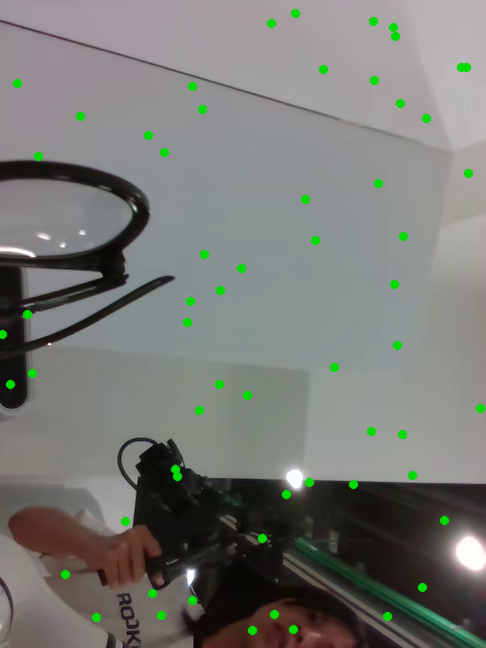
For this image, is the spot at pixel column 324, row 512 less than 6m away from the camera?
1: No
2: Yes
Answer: 2: Yes
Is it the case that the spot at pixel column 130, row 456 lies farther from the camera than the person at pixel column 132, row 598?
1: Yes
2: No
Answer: 1: Yes
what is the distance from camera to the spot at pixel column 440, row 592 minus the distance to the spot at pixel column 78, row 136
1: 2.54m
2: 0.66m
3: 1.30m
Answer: 1: 2.54m
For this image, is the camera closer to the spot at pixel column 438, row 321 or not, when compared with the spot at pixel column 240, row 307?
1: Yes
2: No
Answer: 2: No
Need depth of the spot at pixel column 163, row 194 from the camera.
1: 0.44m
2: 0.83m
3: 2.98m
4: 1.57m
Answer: 2: 0.83m
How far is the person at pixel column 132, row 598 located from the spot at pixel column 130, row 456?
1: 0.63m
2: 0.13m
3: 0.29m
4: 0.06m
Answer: 1: 0.63m
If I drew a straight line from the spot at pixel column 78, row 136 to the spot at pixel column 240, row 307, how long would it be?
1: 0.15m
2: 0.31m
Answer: 2: 0.31m
